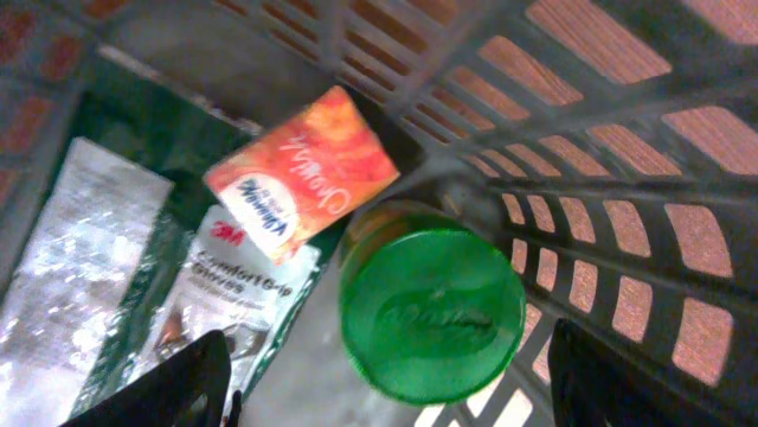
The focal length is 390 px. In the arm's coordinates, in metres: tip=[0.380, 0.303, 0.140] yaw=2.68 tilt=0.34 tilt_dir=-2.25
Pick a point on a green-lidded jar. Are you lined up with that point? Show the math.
Green-lidded jar: at (432, 311)
Spot straight below the gripper: (371, 315)
Offset right in the image: about 0.018 m
Offset up in the image: about 0.001 m
Image right, in the arm's axes = (cos(yaw), sin(yaw)) = (cos(2.68), sin(2.68)) = (-0.895, 0.445)
Image up, in the arm's axes = (-sin(yaw), cos(yaw)) = (-0.445, -0.895)
Move = offset right * image right + offset up * image up = 0.018 * (-0.895, 0.445) + 0.001 * (-0.445, -0.895) = (-0.017, 0.007) m
New position = tip + move = (0.380, 0.303) + (-0.017, 0.007) = (0.363, 0.310) m
Length of the move = sqrt((-0.017)^2 + 0.007^2) = 0.018 m
Lined up (within 0.02 m)? 0.018 < 0.02, so yes
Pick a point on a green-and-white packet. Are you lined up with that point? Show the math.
Green-and-white packet: at (237, 285)
Spot straight below the gripper: (371, 315)
Offset right in the image: about -0.057 m
Offset up in the image: about -0.007 m, ignoring height (the point only appears above the landing spot because of the viewpoint)
Image right, in the arm's axes = (cos(yaw), sin(yaw)) = (cos(2.68), sin(2.68)) = (-0.895, 0.445)
Image up, in the arm's axes = (-sin(yaw), cos(yaw)) = (-0.445, -0.895)
Move = offset right * image right + offset up * image up = -0.057 * (-0.895, 0.445) + (-0.007) * (-0.445, -0.895) = (0.054, -0.019) m
New position = tip + move = (0.380, 0.303) + (0.054, -0.019) = (0.434, 0.284) m
Length of the move = sqrt(0.054^2 + (-0.019)^2) = 0.057 m
Lined up (within 0.02 m)? 0.057 >= 0.02, so no
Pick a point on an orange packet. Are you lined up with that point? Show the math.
Orange packet: at (301, 172)
Spot straight below the gripper: (371, 315)
Offset right in the image: about -0.026 m
Offset up in the image: about 0.043 m
Image right, in the arm's axes = (cos(yaw), sin(yaw)) = (cos(2.68), sin(2.68)) = (-0.895, 0.445)
Image up, in the arm's axes = (-sin(yaw), cos(yaw)) = (-0.445, -0.895)
Move = offset right * image right + offset up * image up = -0.026 * (-0.895, 0.445) + 0.043 * (-0.445, -0.895) = (0.004, -0.050) m
New position = tip + move = (0.380, 0.303) + (0.004, -0.050) = (0.384, 0.253) m
Length of the move = sqrt(0.004^2 + (-0.050)^2) = 0.050 m
Lined up (within 0.02 m)? 0.050 >= 0.02, so no
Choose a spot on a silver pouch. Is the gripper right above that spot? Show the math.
Silver pouch: at (71, 273)
Spot straight below the gripper: (371, 315)
Offset right in the image: about -0.127 m
Offset up in the image: about -0.002 m
Image right, in the arm's axes = (cos(yaw), sin(yaw)) = (cos(2.68), sin(2.68)) = (-0.895, 0.445)
Image up, in the arm's axes = (-sin(yaw), cos(yaw)) = (-0.445, -0.895)
Move = offset right * image right + offset up * image up = -0.127 * (-0.895, 0.445) + (-0.002) * (-0.445, -0.895) = (0.115, -0.055) m
New position = tip + move = (0.380, 0.303) + (0.115, -0.055) = (0.495, 0.248) m
Length of the move = sqrt(0.115^2 + (-0.055)^2) = 0.127 m
Lined up (within 0.02 m)? 0.127 >= 0.02, so no
